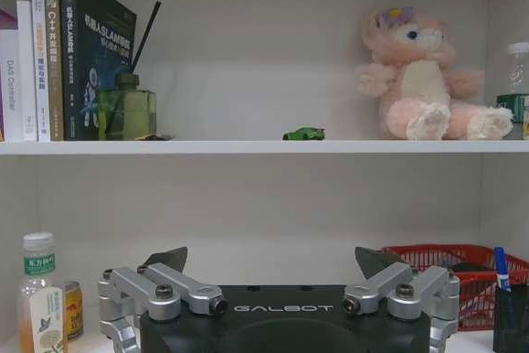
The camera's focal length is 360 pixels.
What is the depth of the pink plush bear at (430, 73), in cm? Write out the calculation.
Physical span ~ 24.5 cm
Endpoints: (356, 73), (482, 73)
Span in pixels = 482 - 356 = 126 px
Distance from the camera = focal length * physical span / span in pixels = 360 * 24.5 / 126 = 70.0 cm
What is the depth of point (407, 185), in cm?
80.1
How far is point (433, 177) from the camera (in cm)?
80.5
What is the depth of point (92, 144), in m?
0.509
